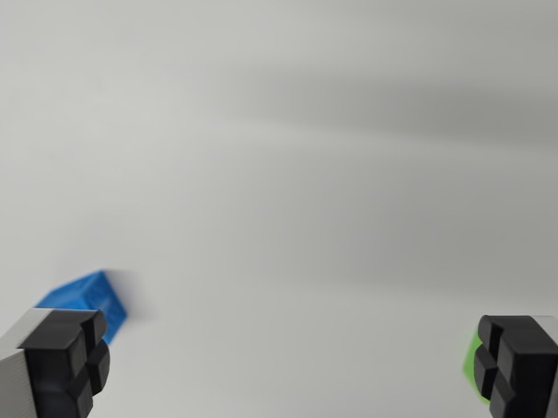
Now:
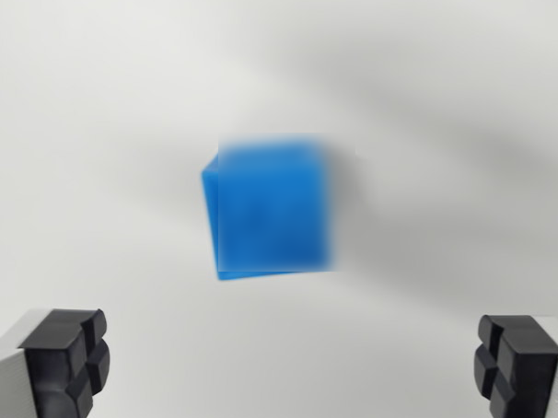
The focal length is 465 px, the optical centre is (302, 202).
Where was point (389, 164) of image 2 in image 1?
[147, 268]
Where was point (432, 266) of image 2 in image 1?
[198, 314]
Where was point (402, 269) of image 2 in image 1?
[182, 321]
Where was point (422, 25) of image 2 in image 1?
[130, 195]
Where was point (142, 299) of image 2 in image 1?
hidden
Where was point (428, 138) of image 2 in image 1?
[162, 248]
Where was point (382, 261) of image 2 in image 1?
[169, 321]
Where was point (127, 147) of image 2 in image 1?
[1, 304]
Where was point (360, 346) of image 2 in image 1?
[179, 372]
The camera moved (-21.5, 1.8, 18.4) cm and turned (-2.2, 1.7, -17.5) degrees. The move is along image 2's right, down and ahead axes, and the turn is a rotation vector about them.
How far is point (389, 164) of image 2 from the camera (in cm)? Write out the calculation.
Match in image 1: (147, 268)
Lens distortion: small
Corrected for the turn = (147, 268) rotated by (2.2, -1.7, 17.5) degrees = (122, 199)
Disparity in x = 122 - 389 = -267 px
Pixels from centre = 122 - 302 = -180 px
Depth = (focal length × move right - pixels from centre × move ahead) / disparity = (465 × (-21.5) - (-180) × 18.4) / (-267) = (-9997.5 - (-3312)) / (-267) = -6685.5 / (-267) = 25.0 cm
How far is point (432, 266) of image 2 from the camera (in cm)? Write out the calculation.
Match in image 1: (198, 314)
Lens distortion: small
Corrected for the turn = (198, 314) rotated by (2.2, -1.7, 17.5) degrees = (158, 258)
Disparity in x = 158 - 432 = -274 px
Pixels from centre = 158 - 302 = -144 px
Depth = (focal length × move right - pixels from centre × move ahead) / disparity = (465 × (-21.5) - (-144) × 18.4) / (-274) = (-9997.5 - (-2649.6)) / (-274) = -7347.9 / (-274) = 26.8 cm
